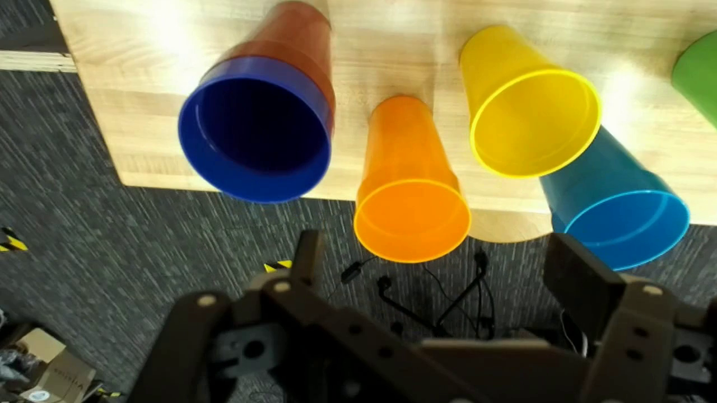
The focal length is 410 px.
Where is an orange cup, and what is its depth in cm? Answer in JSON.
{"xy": [411, 215], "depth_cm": 36.4}
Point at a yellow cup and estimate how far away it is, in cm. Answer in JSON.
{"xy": [535, 122], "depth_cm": 33.2}
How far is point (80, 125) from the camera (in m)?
1.599
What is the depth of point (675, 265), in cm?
202.1
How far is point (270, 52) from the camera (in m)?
0.239
